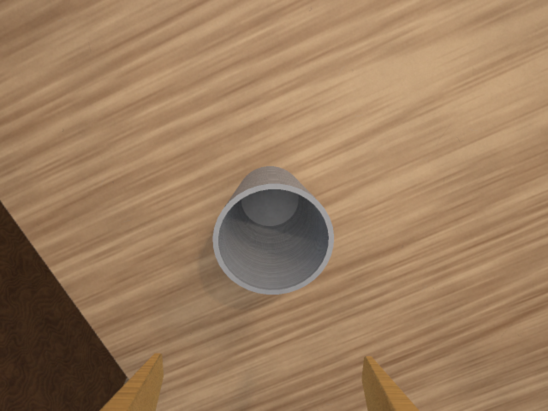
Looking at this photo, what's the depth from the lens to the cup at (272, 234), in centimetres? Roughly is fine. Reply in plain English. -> From the lens, the cup at (272, 234) is about 30 centimetres away.
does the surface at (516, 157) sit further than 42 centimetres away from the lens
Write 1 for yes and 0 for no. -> 0
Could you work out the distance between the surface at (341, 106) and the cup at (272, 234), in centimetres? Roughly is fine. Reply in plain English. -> The distance of the surface at (341, 106) from the cup at (272, 234) is about 10 centimetres.
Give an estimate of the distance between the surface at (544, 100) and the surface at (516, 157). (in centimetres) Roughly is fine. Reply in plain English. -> The Euclidean distance from the surface at (544, 100) to the surface at (516, 157) measures 4 centimetres.
